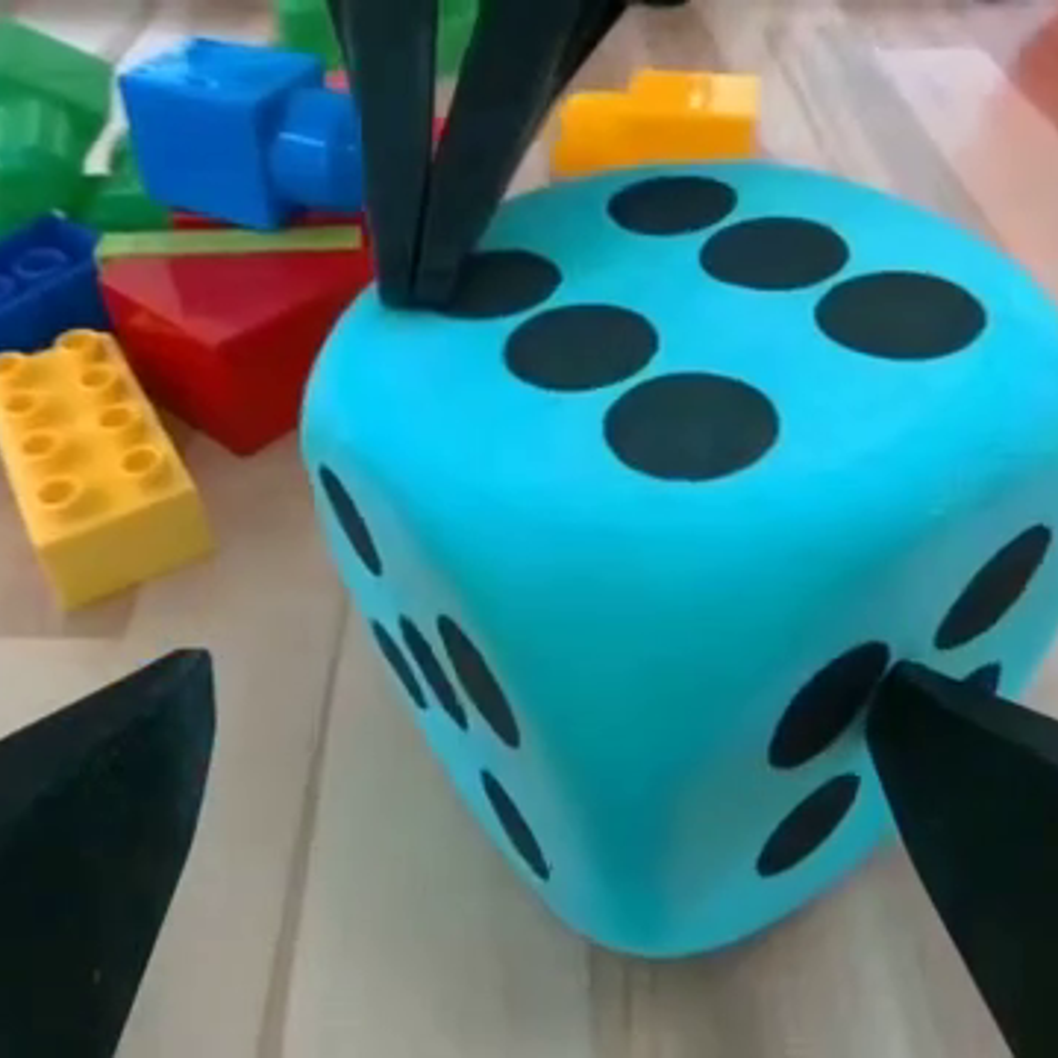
Find the true width of the yellow brick at pixel [98, 480]. Measure in m. -> ~0.031 m.
What's the depth to the yellow brick at pixel [98, 480]? Measure in m. -> ~0.189 m.
How far back from the lens is the die at pixel [706, 471]? Measure in m. -> ~0.089 m.
